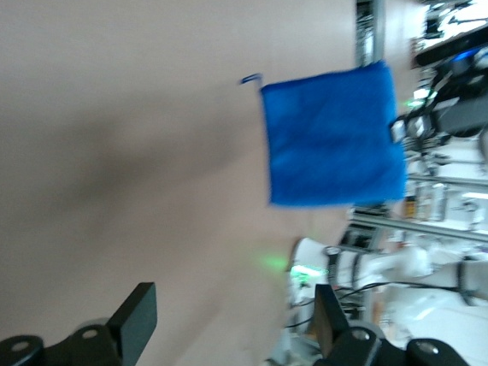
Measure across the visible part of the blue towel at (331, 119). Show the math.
True size ~ 14.9 cm
Endpoints: (328, 74), (339, 203)
Size in pixels = sqrt((339 - 328)**2 + (203 - 74)**2) = 129 px
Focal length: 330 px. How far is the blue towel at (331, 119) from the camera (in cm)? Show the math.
Distance = focal length * true size / size in pixels = 330 * 14.9 / 129 = 38.1 cm
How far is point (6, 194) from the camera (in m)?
0.352
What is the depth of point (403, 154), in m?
0.375
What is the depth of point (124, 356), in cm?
12.1
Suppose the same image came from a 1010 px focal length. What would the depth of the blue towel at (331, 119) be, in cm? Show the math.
Distance = focal length * true size / size in pixels = 1010 * 14.9 / 129 = 116.7 cm
